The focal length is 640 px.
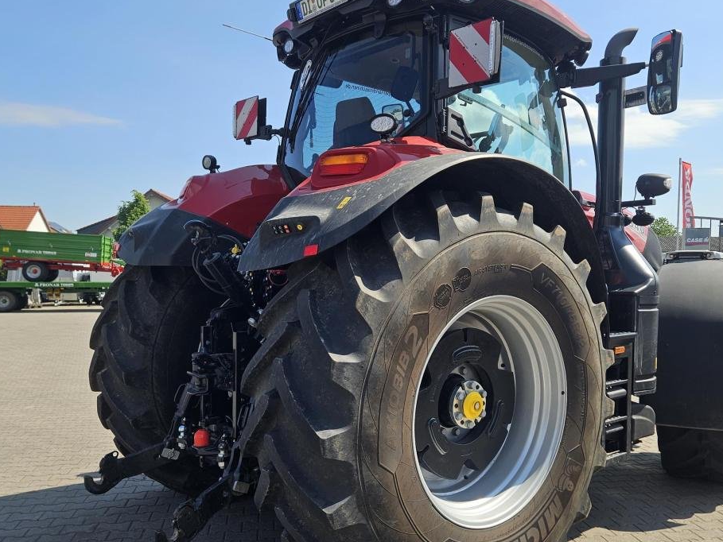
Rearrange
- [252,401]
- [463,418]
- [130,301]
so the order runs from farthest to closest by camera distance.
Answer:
[130,301] > [463,418] > [252,401]

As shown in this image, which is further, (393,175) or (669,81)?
(669,81)

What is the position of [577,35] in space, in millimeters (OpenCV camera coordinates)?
(1138, -1241, 3403)

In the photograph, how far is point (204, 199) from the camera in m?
3.22

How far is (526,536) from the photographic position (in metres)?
2.35

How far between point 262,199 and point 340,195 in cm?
117

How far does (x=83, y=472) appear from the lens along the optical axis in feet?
14.6

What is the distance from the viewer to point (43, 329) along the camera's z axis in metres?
16.7

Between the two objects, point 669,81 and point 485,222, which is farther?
point 669,81

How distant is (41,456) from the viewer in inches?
193

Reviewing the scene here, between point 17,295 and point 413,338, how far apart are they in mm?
25479

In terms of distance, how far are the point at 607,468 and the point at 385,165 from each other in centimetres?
335

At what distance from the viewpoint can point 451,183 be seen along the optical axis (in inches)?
97.8

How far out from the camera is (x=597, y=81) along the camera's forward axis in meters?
3.67

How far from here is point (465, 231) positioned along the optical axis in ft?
7.32

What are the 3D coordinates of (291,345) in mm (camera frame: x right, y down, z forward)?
(-223, 238, 2036)

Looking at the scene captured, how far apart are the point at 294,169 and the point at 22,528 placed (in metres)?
2.38

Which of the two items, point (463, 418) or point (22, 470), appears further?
point (22, 470)

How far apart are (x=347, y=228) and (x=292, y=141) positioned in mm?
1667

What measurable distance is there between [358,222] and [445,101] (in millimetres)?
1086

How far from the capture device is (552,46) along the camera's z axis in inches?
136

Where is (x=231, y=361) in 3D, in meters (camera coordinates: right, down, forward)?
(-0.58, 0.40, 2.83)

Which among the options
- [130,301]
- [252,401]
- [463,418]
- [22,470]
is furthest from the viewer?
[22,470]
